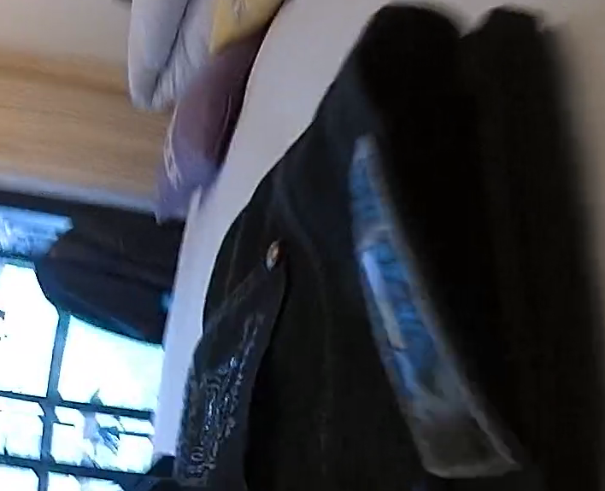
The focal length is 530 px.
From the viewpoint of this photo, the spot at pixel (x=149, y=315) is 215 centimetres away.
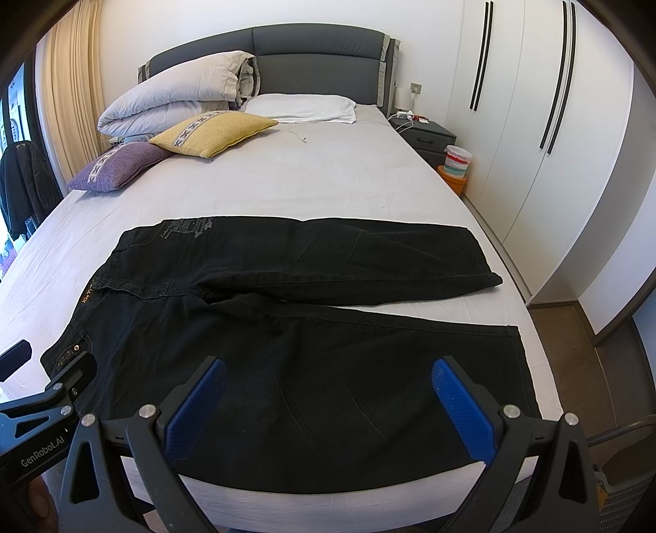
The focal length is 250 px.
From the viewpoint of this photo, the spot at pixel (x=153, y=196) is 54 centimetres away.
